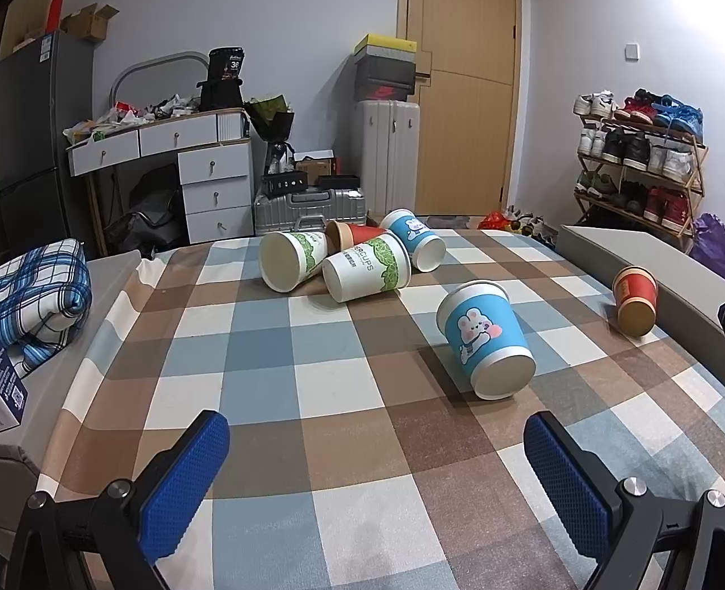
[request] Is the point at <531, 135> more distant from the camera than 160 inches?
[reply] no
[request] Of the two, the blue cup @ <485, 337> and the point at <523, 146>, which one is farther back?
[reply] the point at <523, 146>
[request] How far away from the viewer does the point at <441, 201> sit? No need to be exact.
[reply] about 225 centimetres
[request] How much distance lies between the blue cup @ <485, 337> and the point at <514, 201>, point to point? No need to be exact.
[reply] about 244 centimetres
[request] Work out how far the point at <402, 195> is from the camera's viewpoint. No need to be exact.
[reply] about 168 centimetres
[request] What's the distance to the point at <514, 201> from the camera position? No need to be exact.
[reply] about 233 centimetres
